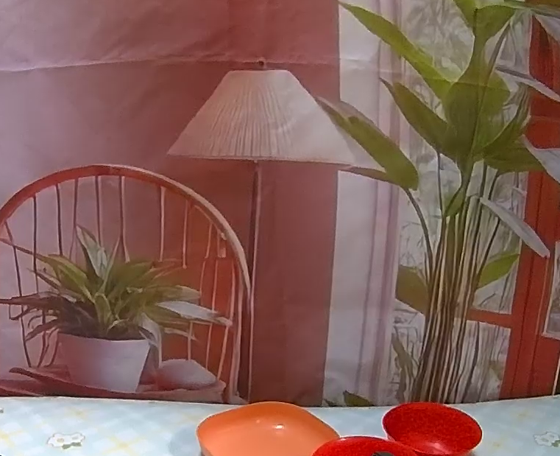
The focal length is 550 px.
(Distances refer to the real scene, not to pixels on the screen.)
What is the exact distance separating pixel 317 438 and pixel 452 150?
0.427 meters

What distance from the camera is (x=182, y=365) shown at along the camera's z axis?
792 mm

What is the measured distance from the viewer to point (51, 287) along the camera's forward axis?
76.4cm

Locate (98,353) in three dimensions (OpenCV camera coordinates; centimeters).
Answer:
(-27.3, 18.7, 78.1)

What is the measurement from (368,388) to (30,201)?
576 millimetres

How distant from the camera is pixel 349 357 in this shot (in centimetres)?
80.1

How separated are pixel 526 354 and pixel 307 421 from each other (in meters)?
0.398

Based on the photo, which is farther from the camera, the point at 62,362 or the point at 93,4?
the point at 62,362

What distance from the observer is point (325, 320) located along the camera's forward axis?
790 mm

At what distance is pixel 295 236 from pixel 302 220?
25mm

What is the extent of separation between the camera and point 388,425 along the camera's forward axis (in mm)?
600

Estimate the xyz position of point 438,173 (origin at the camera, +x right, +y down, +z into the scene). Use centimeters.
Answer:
(22.3, -8.1, 74.9)

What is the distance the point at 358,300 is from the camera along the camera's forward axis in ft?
2.574

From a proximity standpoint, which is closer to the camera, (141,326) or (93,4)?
(93,4)

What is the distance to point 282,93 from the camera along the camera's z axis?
72.3 cm

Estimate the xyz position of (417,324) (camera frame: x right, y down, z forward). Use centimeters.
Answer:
(20.6, 13.5, 79.0)

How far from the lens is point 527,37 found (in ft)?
2.338

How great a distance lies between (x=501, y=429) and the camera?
669 mm

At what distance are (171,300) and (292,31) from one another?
414 millimetres

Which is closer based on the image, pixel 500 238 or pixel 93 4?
pixel 93 4

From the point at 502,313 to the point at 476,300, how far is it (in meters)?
0.050
